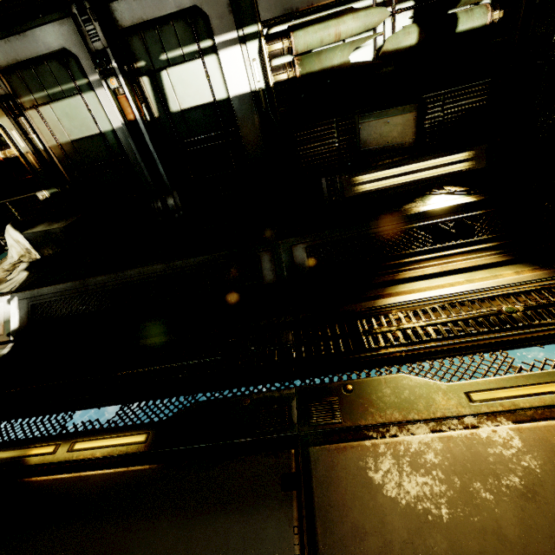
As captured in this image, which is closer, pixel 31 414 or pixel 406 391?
pixel 406 391

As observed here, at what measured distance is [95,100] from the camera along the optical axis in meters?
3.93

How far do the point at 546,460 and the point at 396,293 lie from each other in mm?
1496

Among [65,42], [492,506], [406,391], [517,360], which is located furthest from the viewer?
[517,360]

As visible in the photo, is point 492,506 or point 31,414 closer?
point 492,506

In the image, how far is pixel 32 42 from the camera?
3.54 meters

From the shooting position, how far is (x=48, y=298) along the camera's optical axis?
3523mm

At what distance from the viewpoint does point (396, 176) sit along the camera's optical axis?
3.46 meters

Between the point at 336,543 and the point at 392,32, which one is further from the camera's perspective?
the point at 392,32

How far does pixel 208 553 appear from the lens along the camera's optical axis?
147 centimetres

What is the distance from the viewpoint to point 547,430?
1.57 m

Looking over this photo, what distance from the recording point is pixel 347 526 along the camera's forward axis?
4.70 ft

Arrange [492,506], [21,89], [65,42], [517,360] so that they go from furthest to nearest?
[517,360] → [21,89] → [65,42] → [492,506]

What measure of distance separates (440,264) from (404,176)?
1231 millimetres

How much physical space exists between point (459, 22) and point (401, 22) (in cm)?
67

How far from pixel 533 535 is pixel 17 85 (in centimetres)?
661

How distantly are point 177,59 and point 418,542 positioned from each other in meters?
5.17

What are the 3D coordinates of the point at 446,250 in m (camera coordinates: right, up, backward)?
(1.76, 0.28, -2.89)

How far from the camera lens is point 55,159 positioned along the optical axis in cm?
438

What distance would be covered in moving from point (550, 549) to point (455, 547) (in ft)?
1.26

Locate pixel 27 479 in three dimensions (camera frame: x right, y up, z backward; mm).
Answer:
(-1826, -1472, -2025)

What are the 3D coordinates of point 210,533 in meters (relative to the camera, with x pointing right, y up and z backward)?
(-0.37, -1.42, -1.54)

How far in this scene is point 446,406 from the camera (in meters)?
1.75
